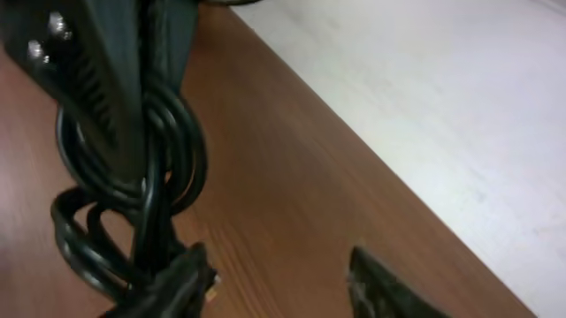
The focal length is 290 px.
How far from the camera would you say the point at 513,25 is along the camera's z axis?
1.340 ft

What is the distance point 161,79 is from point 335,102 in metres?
0.630

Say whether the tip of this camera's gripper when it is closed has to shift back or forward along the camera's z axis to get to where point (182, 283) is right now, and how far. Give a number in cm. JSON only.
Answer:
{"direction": "back", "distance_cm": 2.7}

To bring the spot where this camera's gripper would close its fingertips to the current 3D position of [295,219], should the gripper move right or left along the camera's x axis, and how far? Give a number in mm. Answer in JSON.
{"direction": "right", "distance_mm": 26}

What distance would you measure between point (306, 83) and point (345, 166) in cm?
28.2

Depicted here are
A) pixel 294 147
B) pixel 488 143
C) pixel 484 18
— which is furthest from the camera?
pixel 294 147

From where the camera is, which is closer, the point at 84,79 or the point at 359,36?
the point at 84,79

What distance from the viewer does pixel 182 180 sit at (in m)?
0.122

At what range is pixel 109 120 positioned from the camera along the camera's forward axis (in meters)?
0.117

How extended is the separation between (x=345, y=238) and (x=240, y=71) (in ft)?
1.564

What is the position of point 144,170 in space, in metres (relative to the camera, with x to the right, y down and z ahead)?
(-0.056, 0.005, 0.117)

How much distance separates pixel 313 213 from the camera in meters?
0.502

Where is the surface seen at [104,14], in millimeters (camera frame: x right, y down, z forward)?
(-58, -47, 94)

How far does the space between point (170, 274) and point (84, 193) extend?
0.283 feet

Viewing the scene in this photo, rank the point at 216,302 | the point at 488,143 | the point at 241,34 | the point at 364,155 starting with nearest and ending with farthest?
the point at 216,302, the point at 488,143, the point at 364,155, the point at 241,34

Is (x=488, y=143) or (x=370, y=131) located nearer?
(x=488, y=143)

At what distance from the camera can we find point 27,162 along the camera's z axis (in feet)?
1.364

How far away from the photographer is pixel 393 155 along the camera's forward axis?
62.5 centimetres

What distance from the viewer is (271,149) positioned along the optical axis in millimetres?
574

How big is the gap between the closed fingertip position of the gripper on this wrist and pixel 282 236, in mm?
372

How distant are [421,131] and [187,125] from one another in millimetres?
544

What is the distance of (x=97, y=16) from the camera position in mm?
93

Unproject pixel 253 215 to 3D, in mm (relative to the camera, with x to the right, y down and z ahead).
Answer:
(-44, 94, 466)

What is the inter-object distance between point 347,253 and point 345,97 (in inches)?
14.62

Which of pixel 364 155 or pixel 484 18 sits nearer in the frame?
pixel 484 18

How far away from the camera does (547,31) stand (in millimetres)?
384

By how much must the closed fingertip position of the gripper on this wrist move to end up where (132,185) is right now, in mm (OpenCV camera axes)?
(-64, -23, 29)
